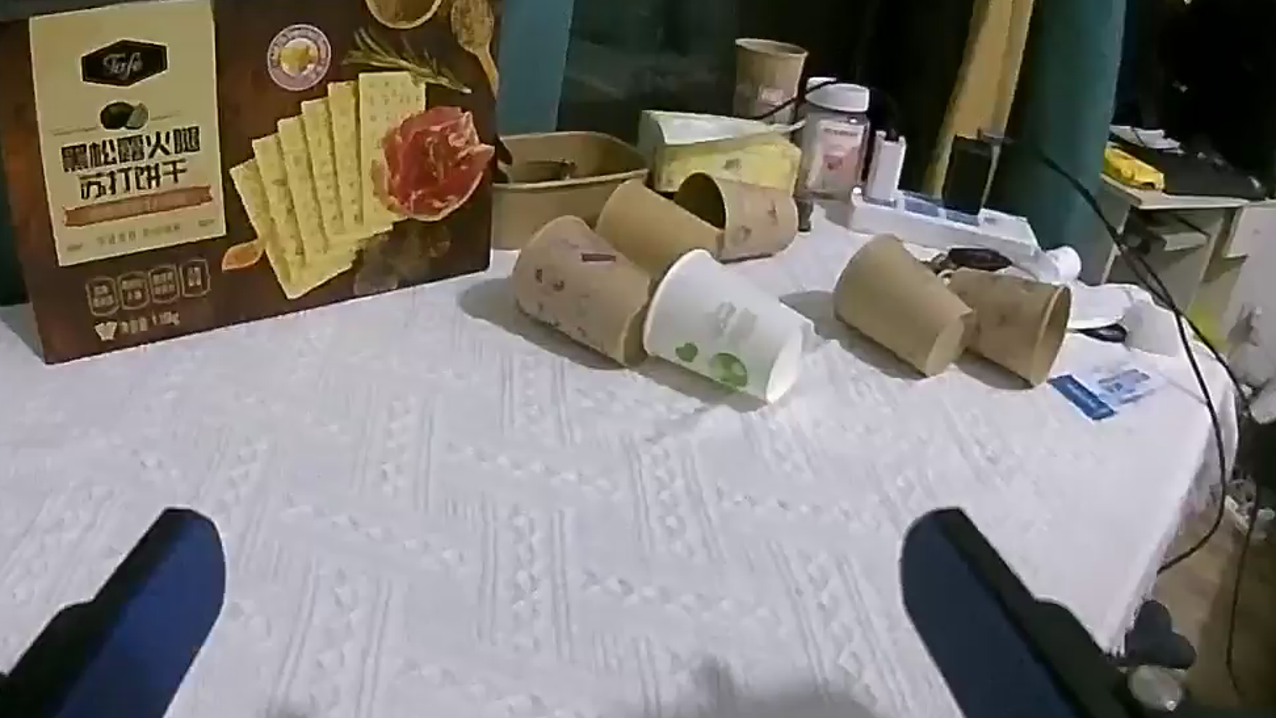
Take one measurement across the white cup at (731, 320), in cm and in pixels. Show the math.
Real size ≈ 6.0 cm
Edges: (706, 377), (749, 282)
Size in pixels = √((749 − 706)² + (377 − 282)²) = 104 px
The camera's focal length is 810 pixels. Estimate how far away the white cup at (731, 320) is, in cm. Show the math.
Depth = focal length × real size / size in pixels = 810 × 6.0 / 104 = 46.7 cm
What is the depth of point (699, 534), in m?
0.37
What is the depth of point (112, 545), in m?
0.32
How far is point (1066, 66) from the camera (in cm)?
100.9
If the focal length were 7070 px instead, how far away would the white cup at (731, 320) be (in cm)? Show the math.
Depth = focal length × real size / size in pixels = 7070 × 6.0 / 104 = 407.9 cm
